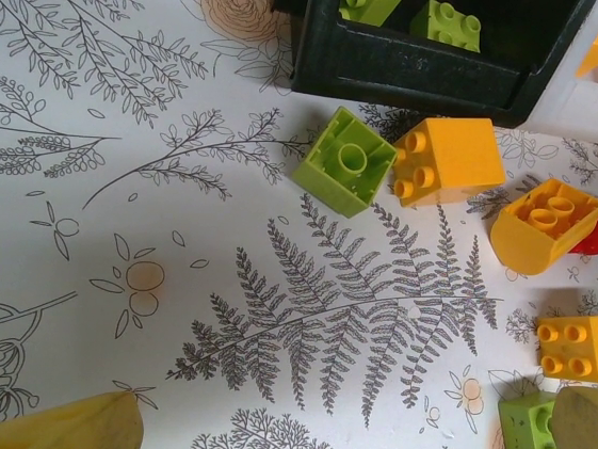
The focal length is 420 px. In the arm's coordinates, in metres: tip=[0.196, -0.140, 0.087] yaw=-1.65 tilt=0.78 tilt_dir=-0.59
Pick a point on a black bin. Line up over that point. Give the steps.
Black bin: pixel (409, 75)
Going straight down, the gripper lands at: (259, 382)
Gap right in the image: about 0.049 m
Gap up in the image: about 0.122 m
Image right, in the arm's axes = (cos(yaw), sin(yaw)) = (cos(-1.65), sin(-1.65)) = (-0.079, -0.997)
Image up, in the arm's axes = (-sin(yaw), cos(yaw)) = (0.997, -0.079)
Move = gap right * image right + gap up * image up = 0.049 * (-0.079, -0.997) + 0.122 * (0.997, -0.079) = (0.118, -0.058) m
Goal = tip + move = (0.196, -0.140) + (0.118, -0.058) = (0.314, -0.198) m
Length of the move = sqrt(0.118^2 + (-0.058)^2) = 0.131 m
Lined up before moving (within 0.02 m)? 0.131 >= 0.02, so no
